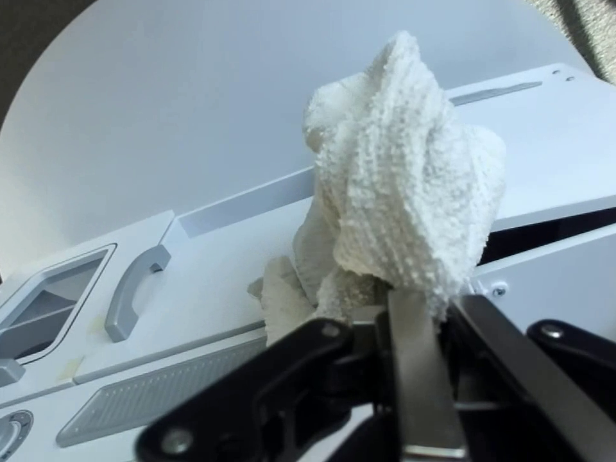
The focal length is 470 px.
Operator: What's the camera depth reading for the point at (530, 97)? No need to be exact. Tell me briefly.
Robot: Around 45 cm.
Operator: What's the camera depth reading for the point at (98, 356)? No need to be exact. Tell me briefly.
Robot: Around 36 cm.
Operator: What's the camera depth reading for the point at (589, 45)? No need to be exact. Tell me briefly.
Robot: Around 119 cm.
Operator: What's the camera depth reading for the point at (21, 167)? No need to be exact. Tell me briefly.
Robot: Around 65 cm.
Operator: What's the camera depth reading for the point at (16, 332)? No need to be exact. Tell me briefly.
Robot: Around 49 cm.
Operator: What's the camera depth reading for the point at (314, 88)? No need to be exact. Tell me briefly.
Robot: Around 57 cm.
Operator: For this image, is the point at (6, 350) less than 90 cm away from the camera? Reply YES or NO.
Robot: YES
